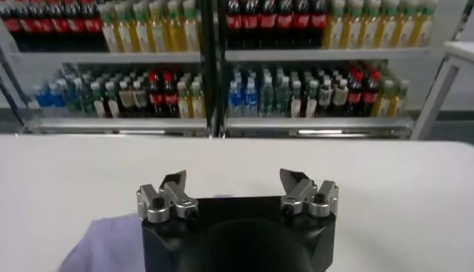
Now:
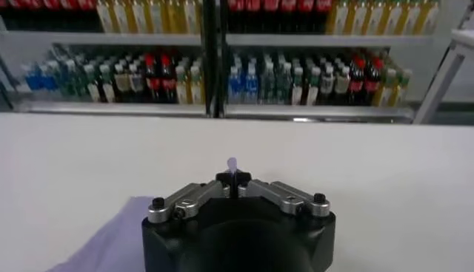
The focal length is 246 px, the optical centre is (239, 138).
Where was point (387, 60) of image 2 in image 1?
[385, 72]
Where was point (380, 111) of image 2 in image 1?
[379, 121]
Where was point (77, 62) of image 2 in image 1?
[84, 80]
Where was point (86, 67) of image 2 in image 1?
[92, 85]
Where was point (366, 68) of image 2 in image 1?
[364, 80]
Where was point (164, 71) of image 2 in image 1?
[167, 87]
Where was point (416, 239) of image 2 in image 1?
[383, 251]
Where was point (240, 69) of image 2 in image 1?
[239, 83]
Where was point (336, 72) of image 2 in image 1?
[334, 84]
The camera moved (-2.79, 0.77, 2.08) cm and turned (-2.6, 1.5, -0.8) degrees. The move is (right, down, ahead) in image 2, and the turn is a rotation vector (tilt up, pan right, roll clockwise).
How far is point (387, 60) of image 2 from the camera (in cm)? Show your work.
Same point in image 1: (385, 72)
Lens distortion: small
With the camera's turn undone = (385, 72) rotated by (2.6, -1.5, 0.8) degrees = (379, 63)
Shift in x = 379 − 387 = -8 px, too small to triangulate
Estimated depth ≈ 123.0 cm
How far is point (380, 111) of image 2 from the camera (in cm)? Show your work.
Same point in image 1: (379, 121)
Lens distortion: small
With the camera's turn undone = (379, 121) rotated by (2.6, -1.5, 0.8) degrees = (371, 112)
Shift in x = 371 − 380 = -9 px, too small to triangulate
Estimated depth ≈ 118.5 cm
